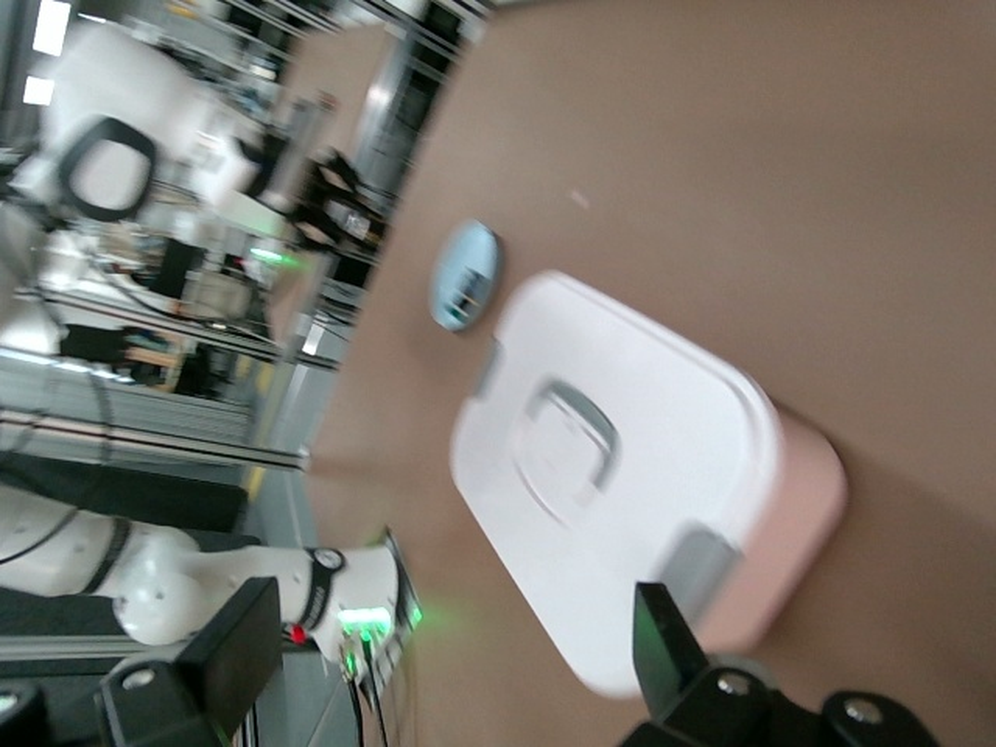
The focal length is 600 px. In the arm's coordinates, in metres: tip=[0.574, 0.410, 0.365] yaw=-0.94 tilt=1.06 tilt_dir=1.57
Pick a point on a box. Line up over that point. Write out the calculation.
Box: pixel (623, 467)
Spot straight below the gripper: (985, 610)
Offset right in the picture ~ -0.140 m
Offset up in the picture ~ 0.101 m
Picture right, in the arm's axes = (cos(yaw), sin(yaw)) = (cos(-0.94), sin(-0.94)) = (0.590, -0.808)
Picture up, in the arm's axes = (-sin(yaw), cos(yaw)) = (0.808, 0.590)
Move = offset right * picture right + offset up * picture up = -0.140 * (0.590, -0.808) + 0.101 * (0.808, 0.590) = (-0.001, 0.173) m
Goal = tip + move = (0.574, 0.410) + (-0.001, 0.173) = (0.573, 0.583) m
Length of the move = sqrt((-0.001)**2 + 0.173**2) = 0.173 m
Lined up before the move (within 0.02 m)? 0.173 >= 0.02, so no
